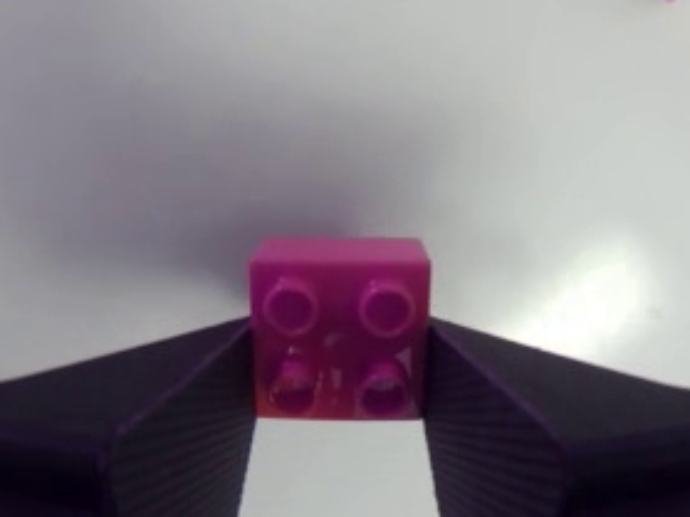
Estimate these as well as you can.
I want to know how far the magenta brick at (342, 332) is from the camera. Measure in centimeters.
Approximately 9.6 centimeters.

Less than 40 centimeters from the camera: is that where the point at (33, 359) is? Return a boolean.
True

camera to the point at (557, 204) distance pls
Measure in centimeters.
Approximately 13.8 centimeters.

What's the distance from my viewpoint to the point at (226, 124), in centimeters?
Approximately 13.5 centimeters.

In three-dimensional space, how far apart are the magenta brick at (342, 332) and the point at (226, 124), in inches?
Approximately 2.6 inches.

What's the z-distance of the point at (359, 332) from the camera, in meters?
Approximately 0.096 meters.

